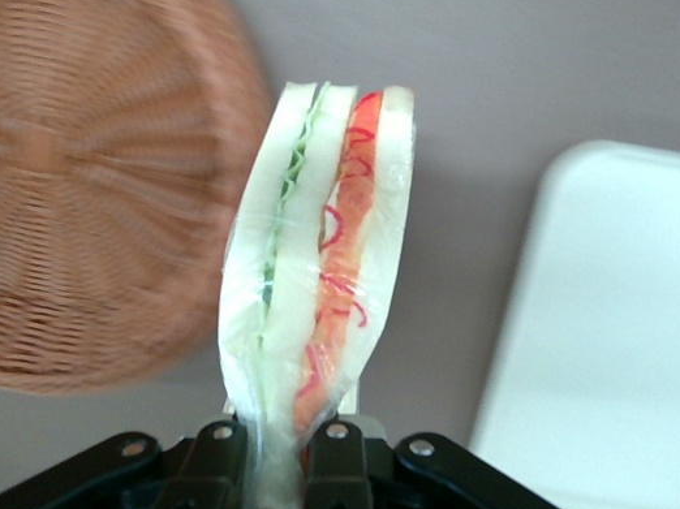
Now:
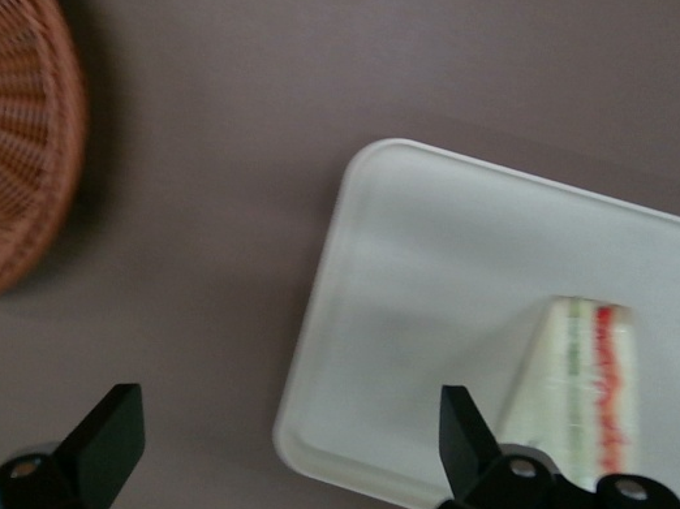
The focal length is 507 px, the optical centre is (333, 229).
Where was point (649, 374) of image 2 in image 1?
out of view
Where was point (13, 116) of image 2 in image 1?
[163, 166]
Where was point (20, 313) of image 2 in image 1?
[163, 382]
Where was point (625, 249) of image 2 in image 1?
out of view
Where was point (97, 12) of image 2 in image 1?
[256, 44]
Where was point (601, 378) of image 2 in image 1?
out of view
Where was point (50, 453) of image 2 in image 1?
on the gripper
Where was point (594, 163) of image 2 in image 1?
out of view
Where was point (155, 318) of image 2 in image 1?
hidden
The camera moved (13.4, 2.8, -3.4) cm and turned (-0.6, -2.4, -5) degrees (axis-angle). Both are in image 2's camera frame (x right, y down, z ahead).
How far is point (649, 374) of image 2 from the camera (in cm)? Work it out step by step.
Match in image 1: out of view, so can't triangulate
Estimated depth ≈ 34.3 cm
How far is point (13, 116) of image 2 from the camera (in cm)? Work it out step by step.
Match in image 1: (163, 166)
Lens distortion: small
With the camera's turn undone = (163, 166) rotated by (0.6, 2.4, 5) degrees = (192, 148)
Parallax in x = 192 - 13 = 179 px
Pixels from centre = 192 - 333 = -141 px
Depth = (focal length · move right - pixels from centre · move ahead) / parallax = (507 · 13.4 - (-141) · (-3.4)) / 179 = (6793.8 - 479.4) / 179 = 6314.4 / 179 = 35.3 cm
